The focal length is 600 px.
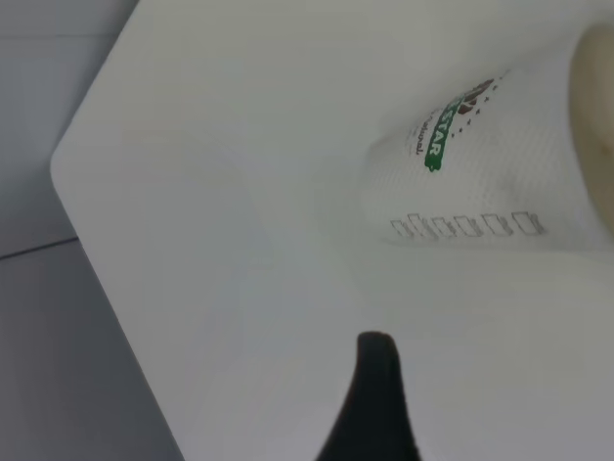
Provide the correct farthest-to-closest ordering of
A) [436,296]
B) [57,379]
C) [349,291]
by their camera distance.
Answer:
[57,379] > [349,291] > [436,296]

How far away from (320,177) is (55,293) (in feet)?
1.846

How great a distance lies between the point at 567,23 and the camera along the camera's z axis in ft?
0.941

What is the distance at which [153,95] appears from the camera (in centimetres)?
50.1

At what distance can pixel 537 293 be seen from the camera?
0.323 meters

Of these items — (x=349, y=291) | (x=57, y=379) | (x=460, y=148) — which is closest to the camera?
(x=460, y=148)

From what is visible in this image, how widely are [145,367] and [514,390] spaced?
393 mm

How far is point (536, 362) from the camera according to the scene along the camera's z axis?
1.089 ft

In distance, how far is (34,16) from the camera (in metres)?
0.490

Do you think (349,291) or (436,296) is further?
(349,291)

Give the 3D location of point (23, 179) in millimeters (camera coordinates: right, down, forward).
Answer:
(-319, -57, 686)

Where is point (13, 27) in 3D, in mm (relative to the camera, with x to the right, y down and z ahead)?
(-236, -163, 490)

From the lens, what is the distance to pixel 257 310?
1.565ft

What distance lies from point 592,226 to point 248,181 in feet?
0.941

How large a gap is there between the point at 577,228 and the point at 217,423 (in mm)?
421

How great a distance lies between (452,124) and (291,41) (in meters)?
0.189

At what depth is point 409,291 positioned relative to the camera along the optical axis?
37.7 centimetres

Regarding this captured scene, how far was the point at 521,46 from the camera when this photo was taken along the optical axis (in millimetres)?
302

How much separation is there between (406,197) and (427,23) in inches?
4.80

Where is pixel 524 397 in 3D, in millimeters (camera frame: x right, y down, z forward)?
(123, 95, 341)

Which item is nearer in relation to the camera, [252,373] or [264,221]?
[264,221]

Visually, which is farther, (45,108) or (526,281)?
(45,108)

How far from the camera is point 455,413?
14.73 inches
